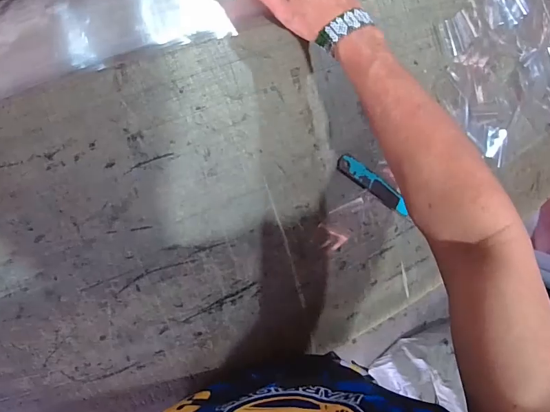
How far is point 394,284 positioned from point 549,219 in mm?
2171

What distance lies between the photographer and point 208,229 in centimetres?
48.4

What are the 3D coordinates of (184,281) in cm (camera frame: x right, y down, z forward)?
(-10.3, 9.0, 48.5)

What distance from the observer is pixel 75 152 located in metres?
0.404

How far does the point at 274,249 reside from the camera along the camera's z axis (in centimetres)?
52.1

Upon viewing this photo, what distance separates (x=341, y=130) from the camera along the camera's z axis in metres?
0.525

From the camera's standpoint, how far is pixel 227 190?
483mm

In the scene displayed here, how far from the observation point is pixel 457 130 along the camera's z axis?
334 mm

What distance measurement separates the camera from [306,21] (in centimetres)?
38.1

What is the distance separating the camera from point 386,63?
362 mm

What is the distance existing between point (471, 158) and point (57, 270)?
426 millimetres

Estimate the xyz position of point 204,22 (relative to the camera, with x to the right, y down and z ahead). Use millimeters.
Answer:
(-74, -196, 420)

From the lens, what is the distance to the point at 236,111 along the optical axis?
1.528ft

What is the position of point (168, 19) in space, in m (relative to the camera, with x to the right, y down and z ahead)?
(-0.110, -0.196, 0.406)
